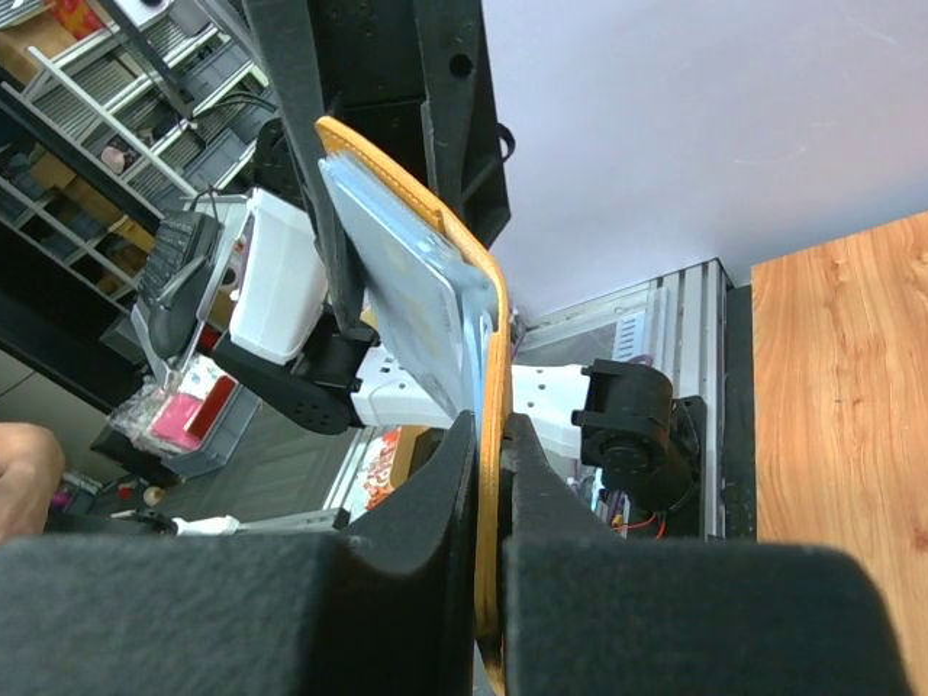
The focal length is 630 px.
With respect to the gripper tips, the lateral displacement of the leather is 0.045 m left.
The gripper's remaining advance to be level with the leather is 0.073 m.
